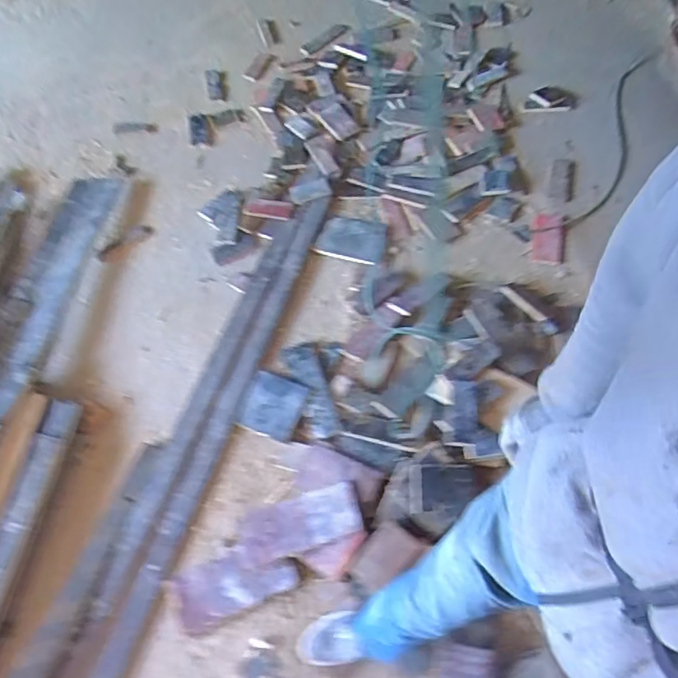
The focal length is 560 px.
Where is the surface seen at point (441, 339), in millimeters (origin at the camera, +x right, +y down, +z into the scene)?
(306, 1, 1676)

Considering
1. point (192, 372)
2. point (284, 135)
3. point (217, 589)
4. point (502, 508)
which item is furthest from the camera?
point (284, 135)

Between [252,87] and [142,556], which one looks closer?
[142,556]

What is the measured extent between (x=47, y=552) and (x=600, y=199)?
194.7cm

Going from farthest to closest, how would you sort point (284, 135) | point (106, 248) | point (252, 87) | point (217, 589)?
point (252, 87) > point (284, 135) > point (106, 248) > point (217, 589)

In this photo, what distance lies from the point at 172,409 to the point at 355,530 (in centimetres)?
69.5

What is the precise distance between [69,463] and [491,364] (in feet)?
4.050

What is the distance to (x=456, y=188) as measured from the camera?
1.992 meters

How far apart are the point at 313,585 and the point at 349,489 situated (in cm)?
25.1

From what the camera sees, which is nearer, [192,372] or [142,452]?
[142,452]

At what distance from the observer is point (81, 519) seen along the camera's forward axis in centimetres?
153.4

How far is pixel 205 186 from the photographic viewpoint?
217.5cm

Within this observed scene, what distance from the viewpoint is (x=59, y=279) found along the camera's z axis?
1.928m

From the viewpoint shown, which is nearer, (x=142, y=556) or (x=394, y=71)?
(x=142, y=556)

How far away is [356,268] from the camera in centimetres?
188.8

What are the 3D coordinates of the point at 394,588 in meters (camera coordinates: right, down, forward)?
(0.105, 0.473, 1.061)

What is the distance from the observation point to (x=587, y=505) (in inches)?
20.45

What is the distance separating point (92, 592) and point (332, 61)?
2.248 meters

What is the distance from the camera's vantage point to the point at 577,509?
0.520 m

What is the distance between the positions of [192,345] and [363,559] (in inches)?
33.94

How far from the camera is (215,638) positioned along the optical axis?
54.33 inches

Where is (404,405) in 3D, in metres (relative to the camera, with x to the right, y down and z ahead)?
(0.184, 0.186, 1.578)

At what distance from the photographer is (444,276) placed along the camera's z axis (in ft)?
6.006
